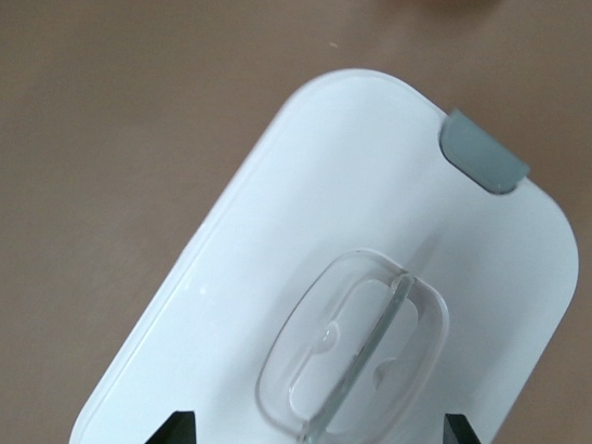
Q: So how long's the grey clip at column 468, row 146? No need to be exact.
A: 7 cm
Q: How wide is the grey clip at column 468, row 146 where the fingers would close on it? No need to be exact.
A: 3 cm
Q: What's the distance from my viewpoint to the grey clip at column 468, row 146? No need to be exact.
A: 28 cm
